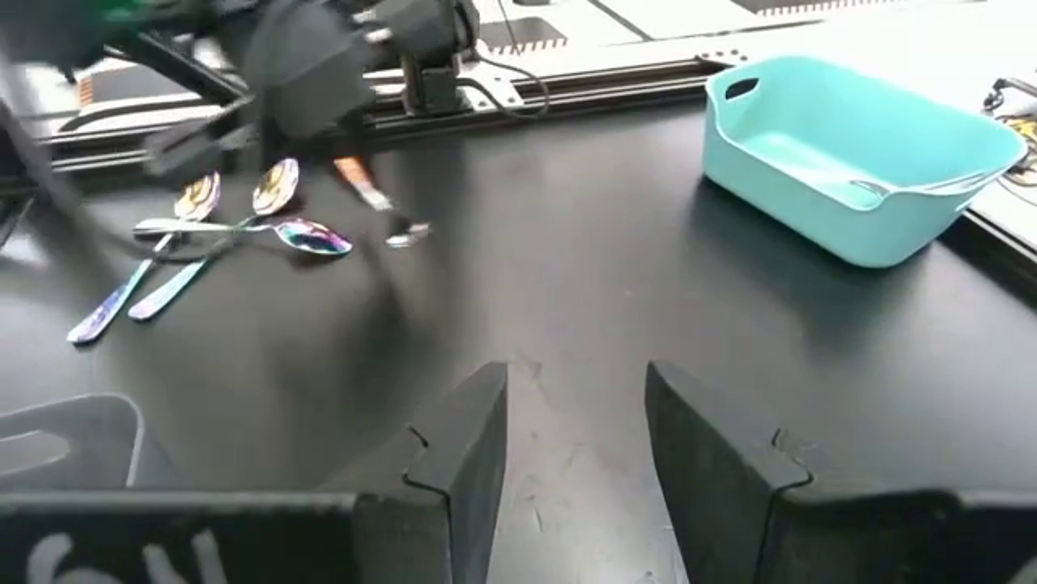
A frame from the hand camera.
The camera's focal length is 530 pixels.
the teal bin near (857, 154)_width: 0.190 meters.
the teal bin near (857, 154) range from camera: 0.467 meters.
